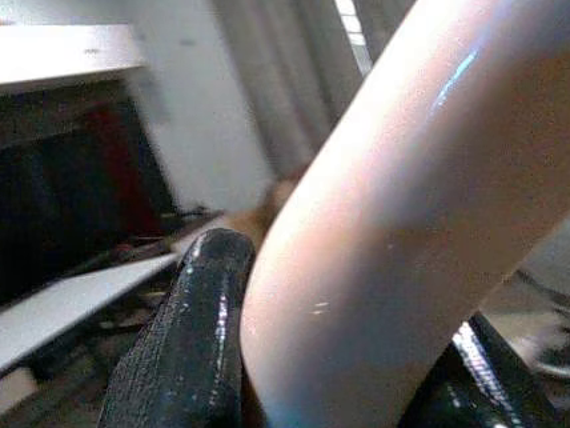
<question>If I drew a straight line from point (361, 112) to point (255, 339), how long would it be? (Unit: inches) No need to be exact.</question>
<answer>1 in</answer>
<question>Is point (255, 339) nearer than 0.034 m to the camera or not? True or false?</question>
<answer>False</answer>
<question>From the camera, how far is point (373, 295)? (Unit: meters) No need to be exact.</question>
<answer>0.06 m</answer>
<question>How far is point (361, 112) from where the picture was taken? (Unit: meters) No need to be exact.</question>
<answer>0.06 m</answer>
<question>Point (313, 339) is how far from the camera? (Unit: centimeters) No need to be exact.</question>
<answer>6 cm</answer>
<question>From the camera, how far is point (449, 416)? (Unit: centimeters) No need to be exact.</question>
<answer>6 cm</answer>
